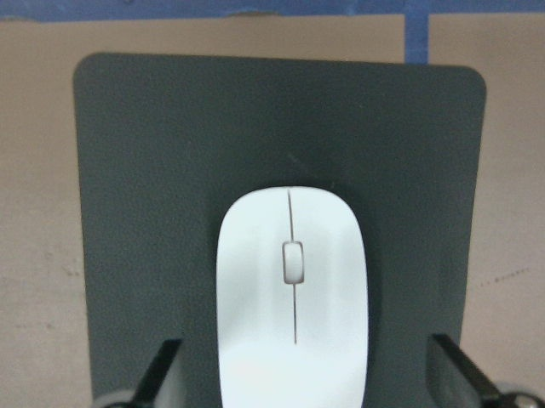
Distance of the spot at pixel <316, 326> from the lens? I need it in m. Approximately 0.149 metres
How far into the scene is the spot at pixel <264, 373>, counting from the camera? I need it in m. Approximately 0.151 metres
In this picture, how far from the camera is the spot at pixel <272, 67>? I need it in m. Approximately 0.155 metres
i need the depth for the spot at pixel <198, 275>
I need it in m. Approximately 0.167 metres
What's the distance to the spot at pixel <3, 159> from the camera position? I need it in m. Approximately 0.153 metres
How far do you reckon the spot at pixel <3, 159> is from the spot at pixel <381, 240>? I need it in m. Approximately 0.156 metres
